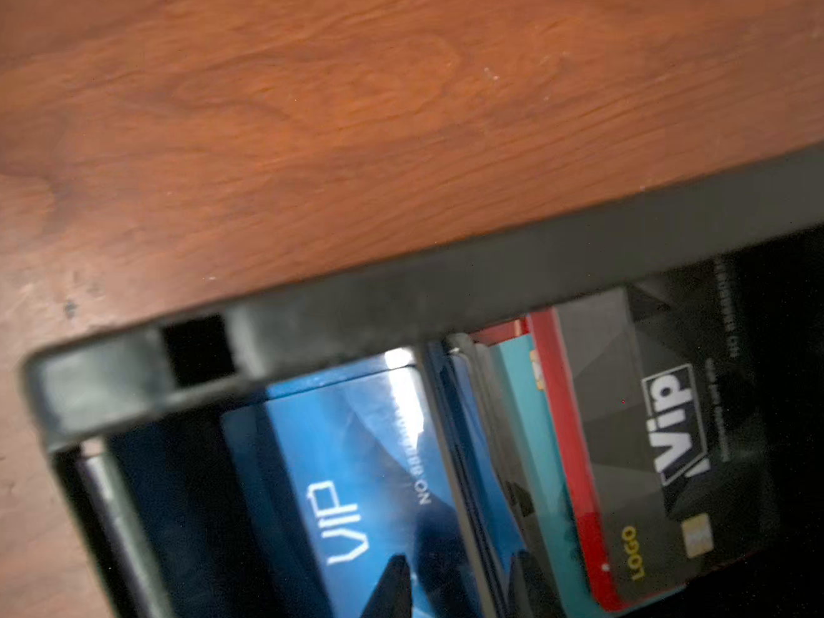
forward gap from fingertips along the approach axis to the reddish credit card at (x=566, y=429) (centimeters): 2.9
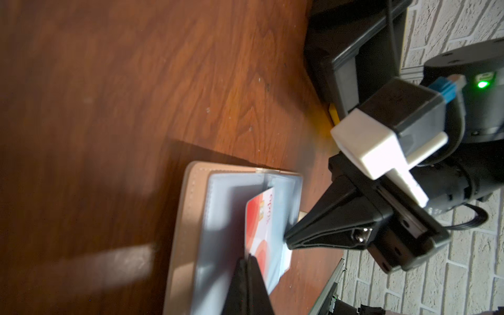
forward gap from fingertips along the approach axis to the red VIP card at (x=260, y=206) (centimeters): 3.7
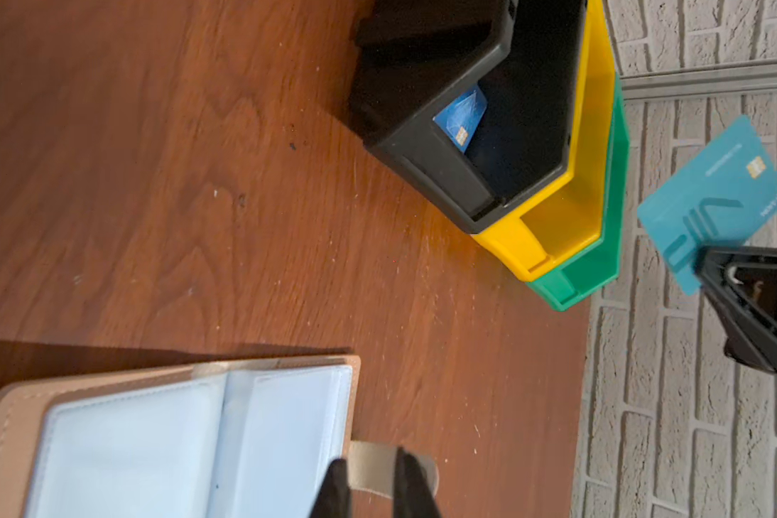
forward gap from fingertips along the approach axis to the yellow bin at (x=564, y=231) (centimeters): 26.8
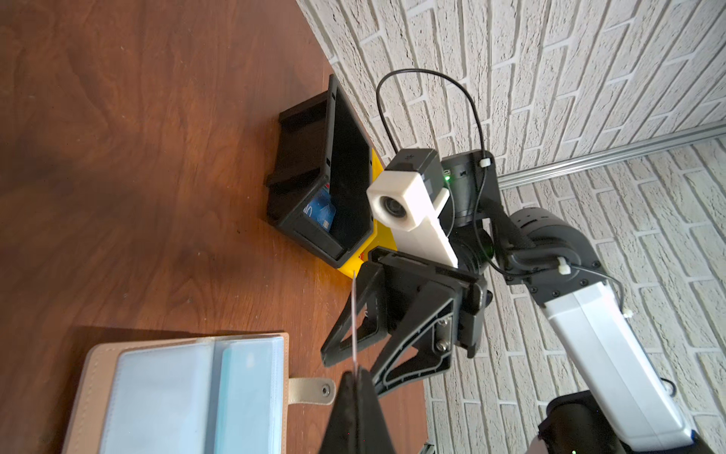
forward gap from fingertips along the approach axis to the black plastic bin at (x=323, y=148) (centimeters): 19.8
